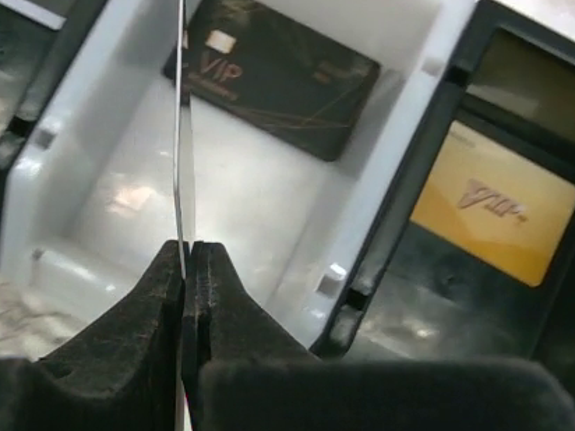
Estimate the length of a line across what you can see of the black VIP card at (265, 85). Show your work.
Real size ~ 5.4 cm
Edge pixels: (248, 120), (298, 22)
Size in pixels = sqrt((298 - 248)**2 + (120 - 22)**2) = 110 px
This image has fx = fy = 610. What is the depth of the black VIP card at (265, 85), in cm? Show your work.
Depth = focal length * real size / size in pixels = 610 * 5.4 / 110 = 29.9 cm
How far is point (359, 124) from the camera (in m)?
0.285
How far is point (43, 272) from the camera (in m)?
0.242
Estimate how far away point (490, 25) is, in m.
0.223
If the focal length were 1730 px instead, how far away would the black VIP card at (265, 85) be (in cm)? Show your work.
Depth = focal length * real size / size in pixels = 1730 * 5.4 / 110 = 84.9 cm
